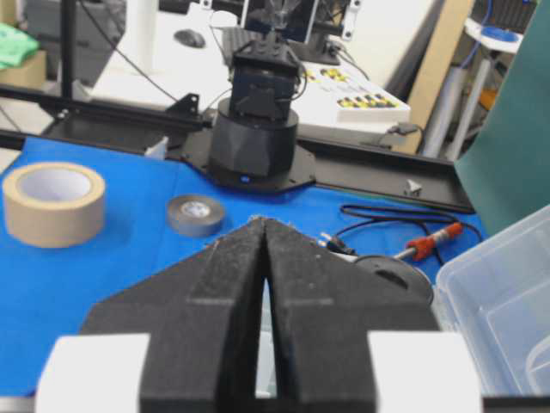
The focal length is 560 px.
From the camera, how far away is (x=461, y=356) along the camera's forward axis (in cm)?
7.8

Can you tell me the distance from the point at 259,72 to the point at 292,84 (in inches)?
1.79

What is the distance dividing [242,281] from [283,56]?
0.64 metres

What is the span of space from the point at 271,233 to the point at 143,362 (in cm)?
6.6

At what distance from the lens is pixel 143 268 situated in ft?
2.00

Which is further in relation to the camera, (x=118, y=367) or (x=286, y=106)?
(x=286, y=106)

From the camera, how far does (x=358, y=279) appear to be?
4.10 inches

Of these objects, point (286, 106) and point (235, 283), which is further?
point (286, 106)

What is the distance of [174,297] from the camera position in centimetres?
9.4

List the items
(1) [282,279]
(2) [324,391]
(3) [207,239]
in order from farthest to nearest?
1. (3) [207,239]
2. (1) [282,279]
3. (2) [324,391]

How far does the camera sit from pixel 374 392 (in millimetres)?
77

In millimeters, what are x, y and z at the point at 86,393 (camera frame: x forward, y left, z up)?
(78, 26, -25)

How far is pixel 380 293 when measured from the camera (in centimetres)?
9.6

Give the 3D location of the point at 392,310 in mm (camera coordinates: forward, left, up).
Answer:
(89, -19, -15)

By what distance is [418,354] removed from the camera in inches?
3.09

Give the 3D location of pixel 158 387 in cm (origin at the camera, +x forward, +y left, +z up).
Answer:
(7.8, 1.6, -2.4)

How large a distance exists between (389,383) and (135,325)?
38 mm

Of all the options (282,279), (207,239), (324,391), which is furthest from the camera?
(207,239)

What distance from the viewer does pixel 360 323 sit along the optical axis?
3.32 inches

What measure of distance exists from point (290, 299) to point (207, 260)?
3.0 centimetres

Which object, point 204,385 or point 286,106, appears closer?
point 204,385

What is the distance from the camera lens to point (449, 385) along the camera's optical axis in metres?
0.08
